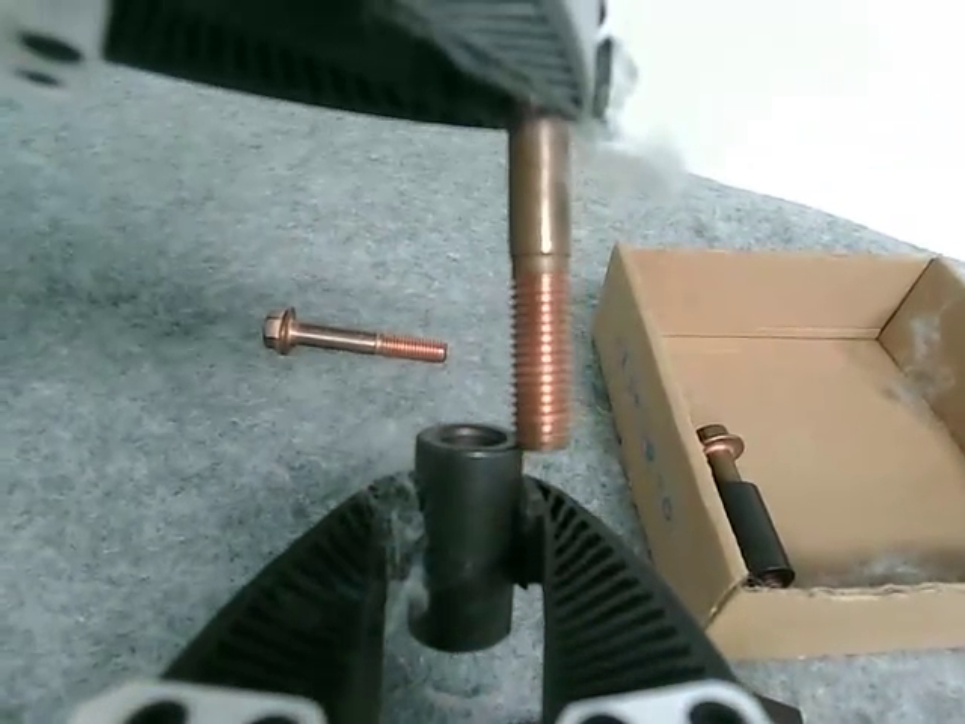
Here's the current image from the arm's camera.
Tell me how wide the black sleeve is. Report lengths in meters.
0.016 metres.
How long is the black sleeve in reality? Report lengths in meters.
0.038 metres.
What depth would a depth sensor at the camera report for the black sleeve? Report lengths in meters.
0.110 metres.
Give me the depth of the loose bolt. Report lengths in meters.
0.287 metres.
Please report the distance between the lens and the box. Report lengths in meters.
0.240 metres.
